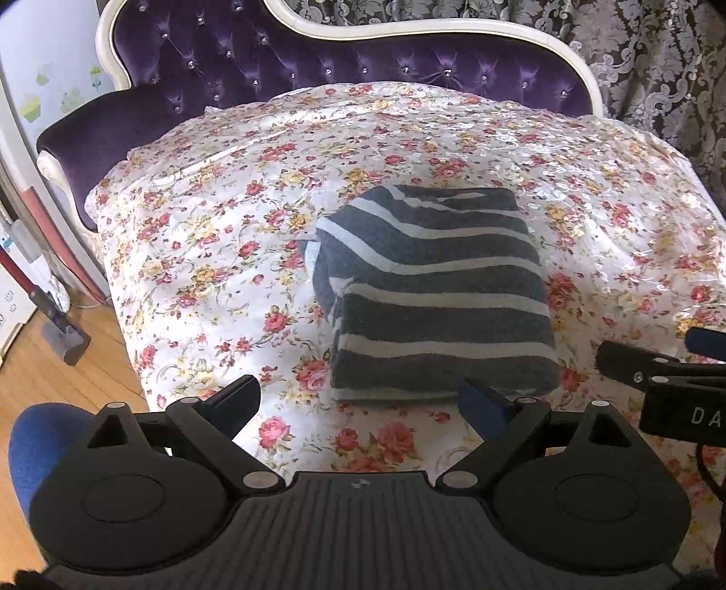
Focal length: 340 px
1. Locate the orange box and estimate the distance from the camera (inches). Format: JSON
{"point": null, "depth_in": null}
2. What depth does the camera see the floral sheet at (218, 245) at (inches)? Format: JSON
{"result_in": 14.6}
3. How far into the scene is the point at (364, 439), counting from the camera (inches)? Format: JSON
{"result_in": 8.3}
